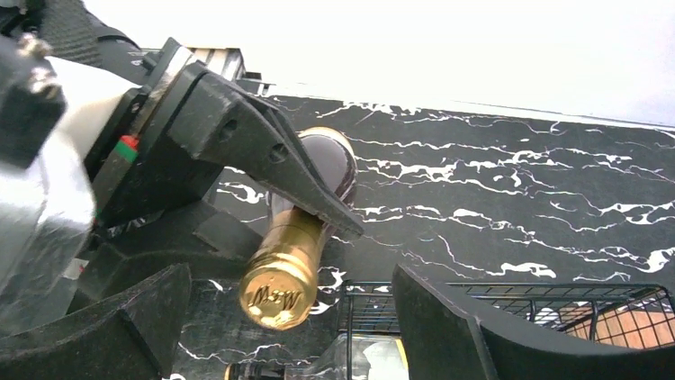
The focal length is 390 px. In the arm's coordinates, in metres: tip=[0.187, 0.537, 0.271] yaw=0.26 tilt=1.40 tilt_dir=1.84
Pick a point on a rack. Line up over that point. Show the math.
Rack: at (614, 314)
Spot straight below the gripper: (302, 372)
Gap right in the image ≈ 0.224 m
Gap up in the image ≈ 0.019 m
Image right, in the arm's axes = (cos(yaw), sin(yaw)) = (cos(0.26), sin(0.26)) = (0.966, 0.257)
Image up, in the arm's axes = (-sin(yaw), cos(yaw)) = (-0.257, 0.966)
Move = gap right × image right + gap up × image up = 0.224 × (0.966, 0.257) + 0.019 × (-0.257, 0.966) = (0.212, 0.076) m
Target = tip + move = (0.187, 0.537) + (0.212, 0.076) = (0.399, 0.613) m
Distance to move = √(0.212² + 0.076²) = 0.225 m
Lined up before the move (within 0.02 m)? 0.225 ≥ 0.02, so no
